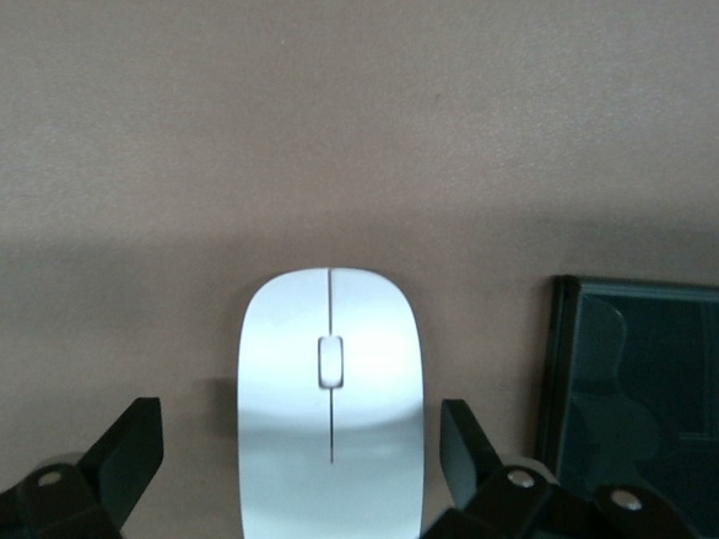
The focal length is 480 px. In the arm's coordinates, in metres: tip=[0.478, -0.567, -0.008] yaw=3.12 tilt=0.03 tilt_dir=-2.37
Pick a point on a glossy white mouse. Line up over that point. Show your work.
Glossy white mouse: pixel (331, 404)
Spot straight below the gripper: (301, 429)
Offset right in the image: about 0.010 m
Offset up in the image: about 0.020 m
Image right, in the arm's axes = (cos(yaw), sin(yaw)) = (cos(3.12), sin(3.12)) = (-1.000, 0.022)
Image up, in the arm's axes = (-sin(yaw), cos(yaw)) = (-0.022, -1.000)
Move = offset right * image right + offset up * image up = 0.010 * (-1.000, 0.022) + 0.020 * (-0.022, -1.000) = (-0.010, -0.020) m
Target = tip + move = (0.478, -0.567) + (-0.010, -0.020) = (0.468, -0.587) m
Length of the move = sqrt((-0.010)^2 + (-0.020)^2) = 0.022 m
Lined up already (within 0.02 m)? 0.022 >= 0.02, so no
